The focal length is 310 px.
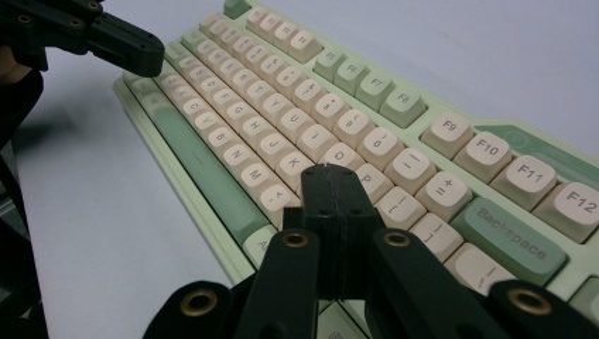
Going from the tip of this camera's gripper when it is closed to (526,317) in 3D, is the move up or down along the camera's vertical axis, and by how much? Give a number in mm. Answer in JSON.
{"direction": "down", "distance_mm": 17}

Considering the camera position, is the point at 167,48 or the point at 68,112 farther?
the point at 68,112

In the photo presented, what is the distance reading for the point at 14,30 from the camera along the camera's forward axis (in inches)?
6.57

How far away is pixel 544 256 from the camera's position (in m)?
0.11

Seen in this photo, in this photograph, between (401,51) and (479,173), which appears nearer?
(479,173)

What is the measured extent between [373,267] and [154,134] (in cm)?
18.1

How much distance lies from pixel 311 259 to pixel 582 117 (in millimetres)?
204

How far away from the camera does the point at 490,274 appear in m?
0.11

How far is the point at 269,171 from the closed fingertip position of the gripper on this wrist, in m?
0.05

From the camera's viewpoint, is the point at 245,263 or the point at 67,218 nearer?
the point at 245,263

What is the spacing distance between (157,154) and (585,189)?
213 millimetres

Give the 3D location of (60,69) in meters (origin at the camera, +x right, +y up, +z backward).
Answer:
(-0.255, 0.106, -0.325)

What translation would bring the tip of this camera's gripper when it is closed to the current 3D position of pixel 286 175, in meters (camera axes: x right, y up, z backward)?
(-0.015, 0.003, -0.044)

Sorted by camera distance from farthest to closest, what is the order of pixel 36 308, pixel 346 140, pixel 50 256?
1. pixel 36 308
2. pixel 50 256
3. pixel 346 140

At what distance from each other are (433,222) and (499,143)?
0.153 ft

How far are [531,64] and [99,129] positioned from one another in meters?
0.33

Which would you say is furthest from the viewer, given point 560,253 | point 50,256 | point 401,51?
point 401,51

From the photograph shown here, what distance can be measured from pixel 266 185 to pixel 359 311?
0.07 meters

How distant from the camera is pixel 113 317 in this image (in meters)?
0.16

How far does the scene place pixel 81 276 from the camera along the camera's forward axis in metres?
0.18

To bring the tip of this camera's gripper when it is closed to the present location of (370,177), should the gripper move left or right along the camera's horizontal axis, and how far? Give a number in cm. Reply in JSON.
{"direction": "right", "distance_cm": 2.5}

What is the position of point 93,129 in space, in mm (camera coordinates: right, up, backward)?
(-171, 33, -255)

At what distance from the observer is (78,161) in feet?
0.77

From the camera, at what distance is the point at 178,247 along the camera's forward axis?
177 millimetres

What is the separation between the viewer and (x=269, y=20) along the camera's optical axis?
0.23 m

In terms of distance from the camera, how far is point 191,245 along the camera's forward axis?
0.18m

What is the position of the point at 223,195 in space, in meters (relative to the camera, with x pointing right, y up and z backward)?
(-0.039, -0.014, -0.158)
